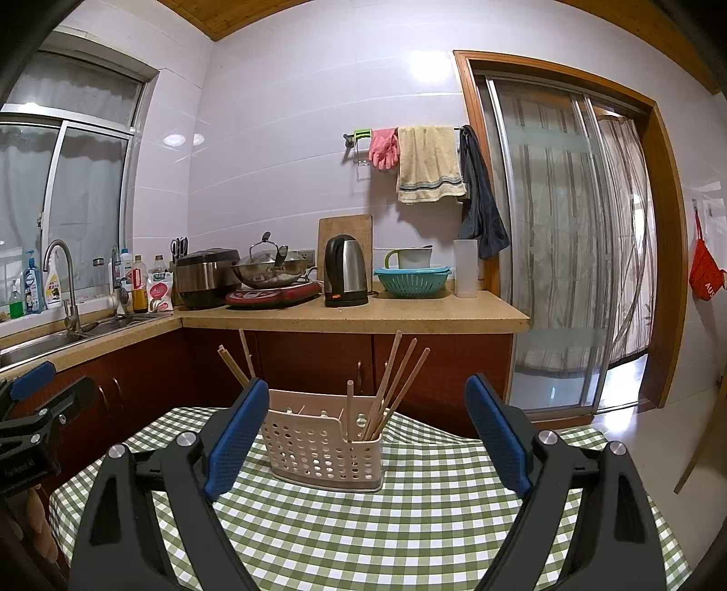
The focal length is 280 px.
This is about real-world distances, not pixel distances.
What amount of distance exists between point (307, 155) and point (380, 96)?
19.45 inches

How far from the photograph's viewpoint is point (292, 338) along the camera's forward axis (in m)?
0.788

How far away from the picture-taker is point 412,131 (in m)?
1.040

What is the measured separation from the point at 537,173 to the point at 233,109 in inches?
74.30

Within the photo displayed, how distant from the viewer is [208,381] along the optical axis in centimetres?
90.8

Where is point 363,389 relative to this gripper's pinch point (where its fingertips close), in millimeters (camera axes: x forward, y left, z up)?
(641, 9, -199)

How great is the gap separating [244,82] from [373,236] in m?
1.410

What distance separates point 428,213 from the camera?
1.183 m

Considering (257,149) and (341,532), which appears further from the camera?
(257,149)

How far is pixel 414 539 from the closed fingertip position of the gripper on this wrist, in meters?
0.304

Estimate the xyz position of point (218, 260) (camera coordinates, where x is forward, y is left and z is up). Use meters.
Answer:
(1.032, 0.612, 0.191)

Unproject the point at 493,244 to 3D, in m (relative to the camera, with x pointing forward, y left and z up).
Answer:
(1.074, -0.539, 0.262)

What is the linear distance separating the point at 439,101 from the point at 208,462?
1.510 metres

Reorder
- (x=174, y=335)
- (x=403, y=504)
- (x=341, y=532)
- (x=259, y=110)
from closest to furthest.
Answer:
(x=341, y=532)
(x=403, y=504)
(x=174, y=335)
(x=259, y=110)

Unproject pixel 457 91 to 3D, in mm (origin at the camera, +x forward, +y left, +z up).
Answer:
(1026, -459, 1076)

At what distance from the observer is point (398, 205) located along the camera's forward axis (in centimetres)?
120.8

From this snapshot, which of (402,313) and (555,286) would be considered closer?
(402,313)

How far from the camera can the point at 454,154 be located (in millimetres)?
1025

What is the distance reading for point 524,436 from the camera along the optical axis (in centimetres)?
7.2

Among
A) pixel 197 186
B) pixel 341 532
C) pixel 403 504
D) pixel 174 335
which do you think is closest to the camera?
pixel 341 532

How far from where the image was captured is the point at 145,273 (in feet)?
3.349

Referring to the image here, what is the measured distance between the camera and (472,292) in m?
0.972

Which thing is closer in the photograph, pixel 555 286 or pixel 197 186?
pixel 555 286

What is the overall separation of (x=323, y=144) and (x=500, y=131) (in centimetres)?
91.4

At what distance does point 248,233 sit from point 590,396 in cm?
223.7

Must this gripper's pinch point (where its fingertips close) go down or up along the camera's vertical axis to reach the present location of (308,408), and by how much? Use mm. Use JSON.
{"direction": "down", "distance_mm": 124}

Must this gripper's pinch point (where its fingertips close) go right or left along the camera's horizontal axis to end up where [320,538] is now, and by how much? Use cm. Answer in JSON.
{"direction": "left", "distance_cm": 6.2}
